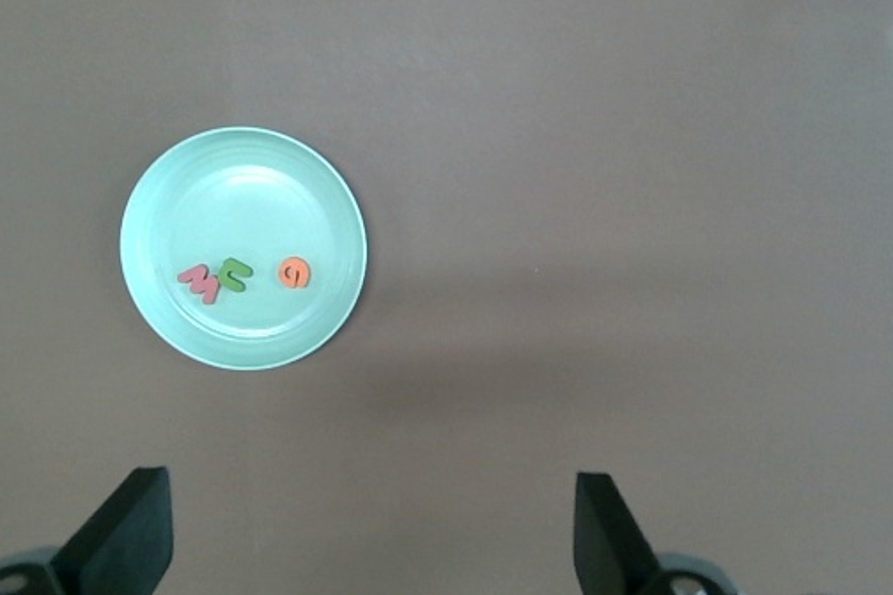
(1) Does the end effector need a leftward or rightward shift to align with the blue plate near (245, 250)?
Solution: Left.
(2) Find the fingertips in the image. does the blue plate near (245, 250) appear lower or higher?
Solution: Higher.
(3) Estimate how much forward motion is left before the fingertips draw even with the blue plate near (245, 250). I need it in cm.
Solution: About 41.4 cm.
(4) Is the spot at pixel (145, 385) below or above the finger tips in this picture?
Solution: Above.
